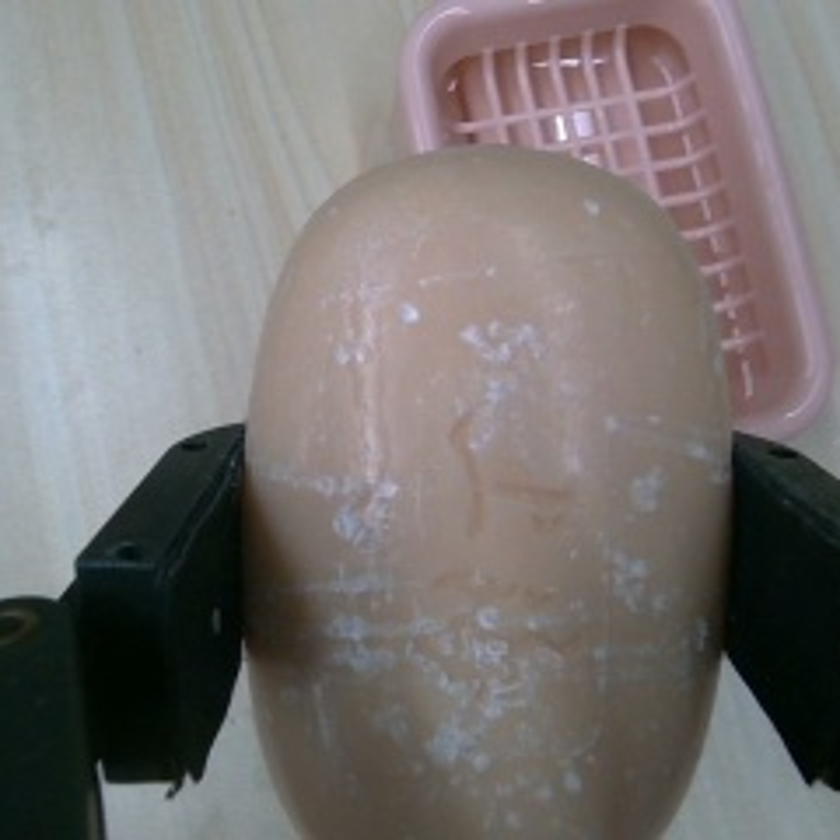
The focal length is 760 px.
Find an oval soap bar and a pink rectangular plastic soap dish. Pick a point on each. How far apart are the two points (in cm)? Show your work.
Oval soap bar: at (491, 428), depth ≈ 7.2 cm
Pink rectangular plastic soap dish: at (607, 78), depth ≈ 19.1 cm
Difference in the image plane ≈ 9.7 cm
Depth difference = 19.1 - 7.2 = 11.9 cm
Distance = sqrt(difference in the image plane^2 + depth difference^2) = sqrt(9.7^2 + 11.9^2) = 15.4 cm
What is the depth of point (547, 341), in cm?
7.2
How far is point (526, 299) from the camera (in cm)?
7.3
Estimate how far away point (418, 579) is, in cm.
7.2
